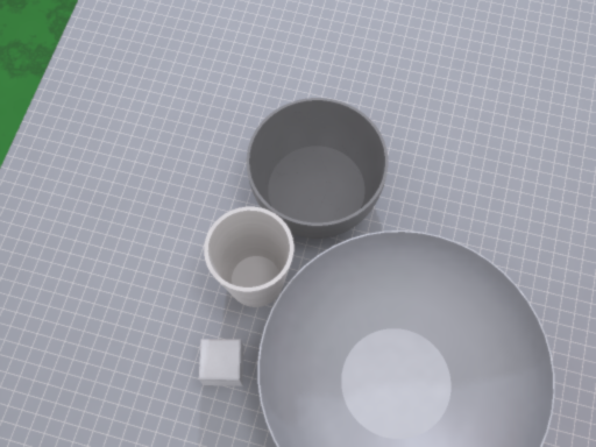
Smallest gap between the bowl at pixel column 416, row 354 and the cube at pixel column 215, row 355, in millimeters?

22 millimeters

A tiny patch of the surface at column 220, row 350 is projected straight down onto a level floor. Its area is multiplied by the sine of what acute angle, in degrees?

90°

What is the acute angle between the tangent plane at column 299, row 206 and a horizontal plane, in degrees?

0°

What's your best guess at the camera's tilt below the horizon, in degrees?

69°

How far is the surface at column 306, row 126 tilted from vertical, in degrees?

14°

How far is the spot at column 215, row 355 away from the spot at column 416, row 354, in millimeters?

162 millimeters

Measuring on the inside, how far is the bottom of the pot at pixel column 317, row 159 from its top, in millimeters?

59 millimeters

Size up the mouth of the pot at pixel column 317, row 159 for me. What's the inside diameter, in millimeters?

110 millimeters

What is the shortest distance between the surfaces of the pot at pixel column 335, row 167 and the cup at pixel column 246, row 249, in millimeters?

8 millimeters

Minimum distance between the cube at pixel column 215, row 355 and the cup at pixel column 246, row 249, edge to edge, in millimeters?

31 millimeters

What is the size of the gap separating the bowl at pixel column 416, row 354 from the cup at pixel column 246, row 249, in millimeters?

5 millimeters

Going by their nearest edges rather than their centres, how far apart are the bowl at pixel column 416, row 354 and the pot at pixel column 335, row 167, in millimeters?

14 millimeters

